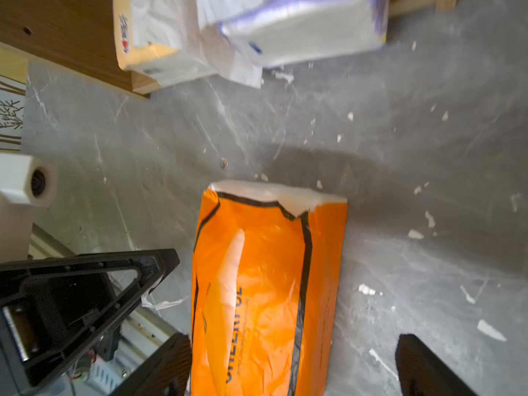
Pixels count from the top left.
Looking at the image, how far left or right of the fingertips is the orange pack at pixel (268, 248)?

12 mm to the left.

in gripper frame, up/down to the orange pack at pixel (268, 248)?

8 mm up.

After a 80 mm push forward along its pointing axis, is the end effector still shy of the orange pack at pixel (268, 248)? True or false?

False.

